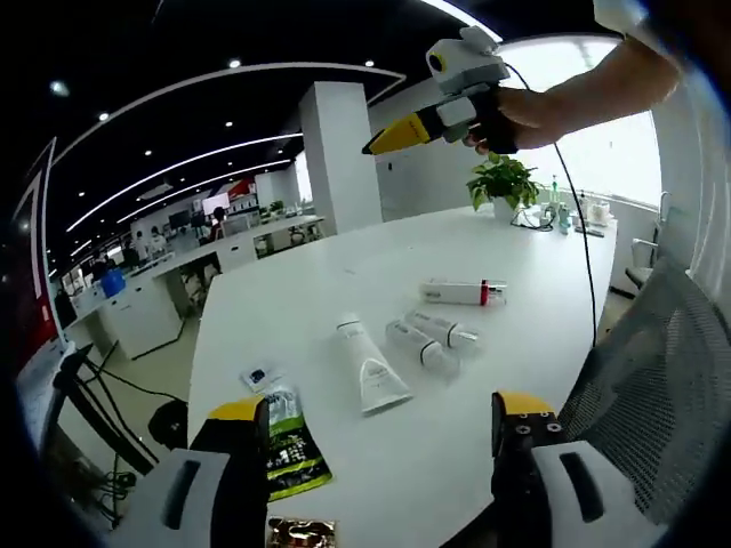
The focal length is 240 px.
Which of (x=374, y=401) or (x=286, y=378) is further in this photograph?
(x=286, y=378)

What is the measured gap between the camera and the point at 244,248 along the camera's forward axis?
6.880 ft

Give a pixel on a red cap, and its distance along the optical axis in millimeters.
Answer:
(484, 293), 393 millimeters

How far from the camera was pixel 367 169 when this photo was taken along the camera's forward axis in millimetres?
2864

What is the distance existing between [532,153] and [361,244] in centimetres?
232.1

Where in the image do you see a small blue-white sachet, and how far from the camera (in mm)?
[262,377], 311 mm

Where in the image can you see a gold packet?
(299, 532)

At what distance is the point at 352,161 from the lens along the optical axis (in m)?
2.73

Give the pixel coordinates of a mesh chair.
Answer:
[663,377]

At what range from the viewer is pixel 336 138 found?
252.3 centimetres

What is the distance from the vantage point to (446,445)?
18.6 cm

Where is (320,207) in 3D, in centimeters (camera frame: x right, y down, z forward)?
(-76.0, -109.3, 306.4)

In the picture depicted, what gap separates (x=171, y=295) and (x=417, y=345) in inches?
123.55

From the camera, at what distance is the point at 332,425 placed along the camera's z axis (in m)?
0.23

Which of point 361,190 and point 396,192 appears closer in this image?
point 361,190

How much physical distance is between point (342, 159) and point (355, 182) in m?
0.35

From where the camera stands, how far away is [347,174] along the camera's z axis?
2.75 m

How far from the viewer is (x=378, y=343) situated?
14.14 inches

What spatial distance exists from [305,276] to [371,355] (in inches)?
18.03

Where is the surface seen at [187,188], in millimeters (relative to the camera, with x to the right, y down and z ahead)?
(-4714, -2479, 4250)

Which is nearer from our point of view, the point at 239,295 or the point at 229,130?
the point at 239,295

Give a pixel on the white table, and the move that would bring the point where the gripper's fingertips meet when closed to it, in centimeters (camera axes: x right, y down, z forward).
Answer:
[343,263], offset (-10.4, -13.0, 63.4)

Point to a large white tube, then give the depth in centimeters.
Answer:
(368,365), 29.8 centimeters
